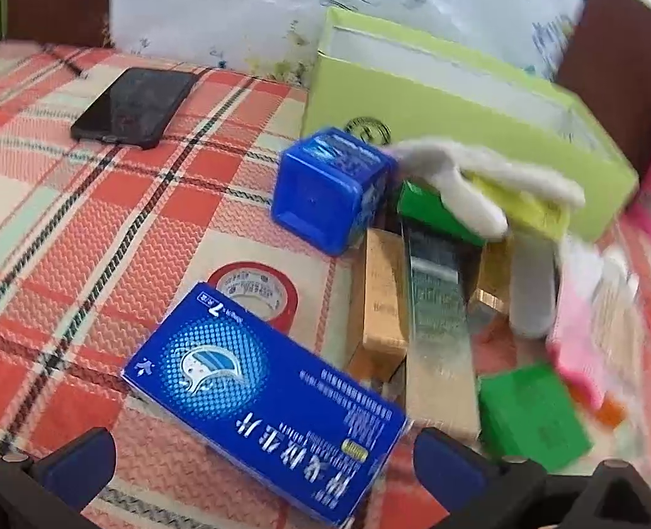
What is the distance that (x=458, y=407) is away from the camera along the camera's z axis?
20.6cm

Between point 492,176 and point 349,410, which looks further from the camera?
point 492,176

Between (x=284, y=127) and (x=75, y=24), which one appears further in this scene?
(x=75, y=24)

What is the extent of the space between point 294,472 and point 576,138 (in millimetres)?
433

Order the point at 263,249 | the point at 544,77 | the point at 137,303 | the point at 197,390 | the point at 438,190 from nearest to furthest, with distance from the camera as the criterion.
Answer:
the point at 197,390
the point at 137,303
the point at 438,190
the point at 263,249
the point at 544,77

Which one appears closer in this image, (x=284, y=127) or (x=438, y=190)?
(x=438, y=190)

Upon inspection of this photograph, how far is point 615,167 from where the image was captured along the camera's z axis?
12.62 inches

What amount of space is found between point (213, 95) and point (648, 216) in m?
0.49

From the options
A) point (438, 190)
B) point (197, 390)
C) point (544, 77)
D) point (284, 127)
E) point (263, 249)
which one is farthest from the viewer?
point (544, 77)

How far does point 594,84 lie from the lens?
1.404 feet

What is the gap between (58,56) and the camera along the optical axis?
0.42 m

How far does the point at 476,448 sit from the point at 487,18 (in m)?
0.40

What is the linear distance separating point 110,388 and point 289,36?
40.2 cm

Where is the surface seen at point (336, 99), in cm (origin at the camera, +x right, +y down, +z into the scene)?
(1.0, -11.7, 31.8)

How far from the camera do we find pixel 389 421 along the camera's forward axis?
183 mm

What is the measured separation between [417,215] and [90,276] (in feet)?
0.64

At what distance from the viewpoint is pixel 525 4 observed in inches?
15.36

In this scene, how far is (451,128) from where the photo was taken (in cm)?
32.3

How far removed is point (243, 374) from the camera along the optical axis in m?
0.18

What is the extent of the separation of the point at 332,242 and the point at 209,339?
11.3 centimetres

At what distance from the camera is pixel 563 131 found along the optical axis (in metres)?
0.45

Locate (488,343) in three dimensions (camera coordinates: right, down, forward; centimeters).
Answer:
(10.1, 4.6, 27.1)

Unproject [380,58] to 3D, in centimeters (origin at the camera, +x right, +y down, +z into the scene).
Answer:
(5.9, -20.6, 43.7)
